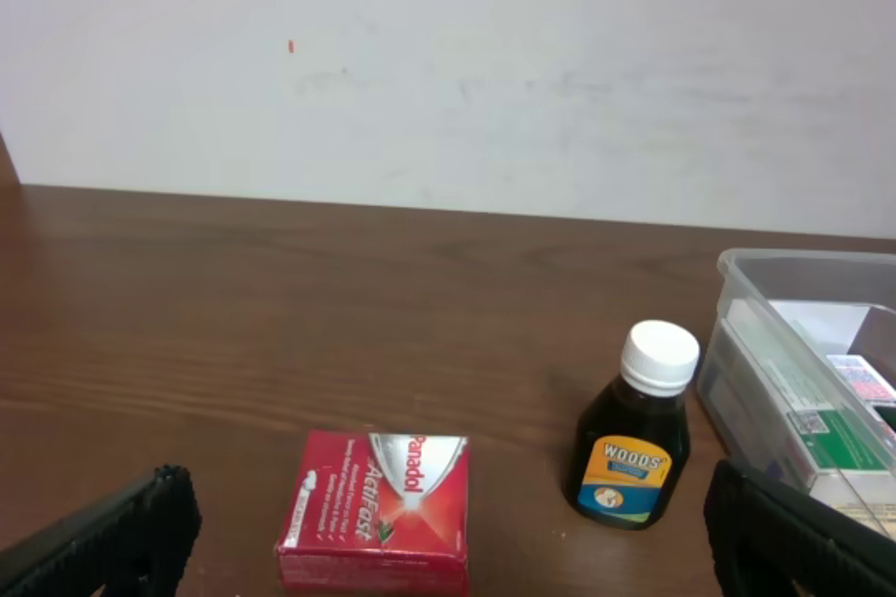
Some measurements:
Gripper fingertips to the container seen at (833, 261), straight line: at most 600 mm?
Yes.

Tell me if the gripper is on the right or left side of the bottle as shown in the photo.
left

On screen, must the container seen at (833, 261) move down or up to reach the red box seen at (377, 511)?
down

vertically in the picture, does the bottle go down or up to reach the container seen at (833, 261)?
up

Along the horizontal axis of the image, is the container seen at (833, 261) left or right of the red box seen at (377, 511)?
right

